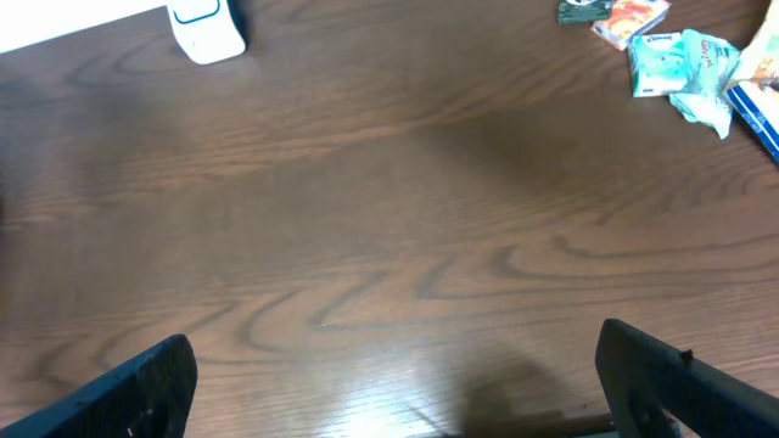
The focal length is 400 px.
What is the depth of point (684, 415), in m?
0.069
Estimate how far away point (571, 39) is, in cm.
53.3
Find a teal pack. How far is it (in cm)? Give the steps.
Pixel: (699, 102)
Opposite edges: (697, 122), (714, 37)
Size in pixels = √((714 - 697)² + (122 - 37)²) = 87 px
Actual size ≈ 10.6 cm
Depth = focal length · actual size / size in pixels = 400 · 10.6 / 87 = 48.7 cm
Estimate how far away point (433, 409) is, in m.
0.442
